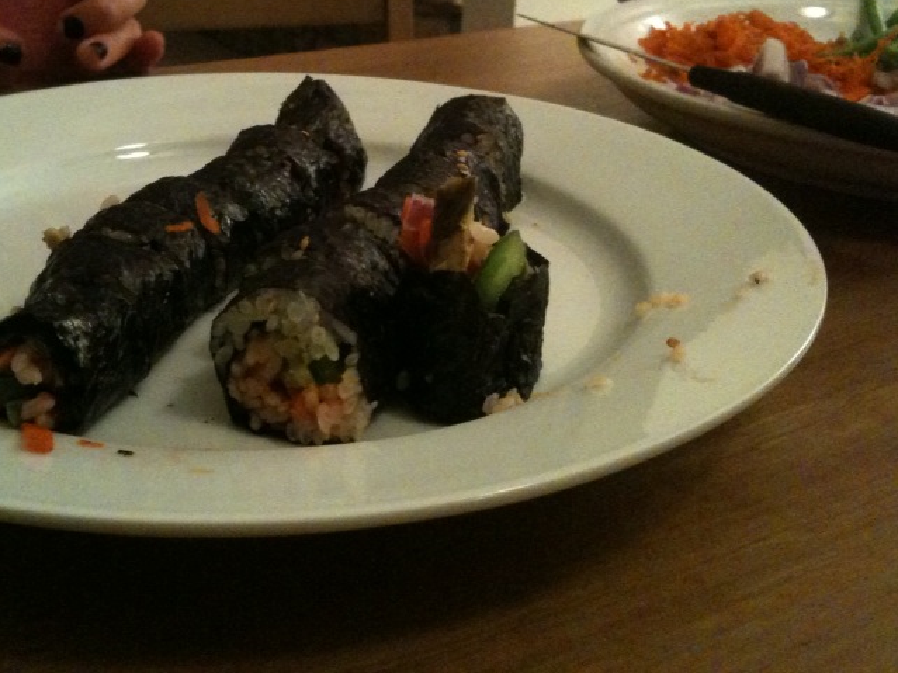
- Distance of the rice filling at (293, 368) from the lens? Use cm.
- 37.3 cm.
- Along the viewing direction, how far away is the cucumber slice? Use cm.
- 37.2 cm.
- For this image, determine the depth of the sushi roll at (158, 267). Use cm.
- 40.1 cm.
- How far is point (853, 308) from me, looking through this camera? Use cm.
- 42.6 cm.
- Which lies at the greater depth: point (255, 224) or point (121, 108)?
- Point (121, 108).
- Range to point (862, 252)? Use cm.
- 45.7 cm.
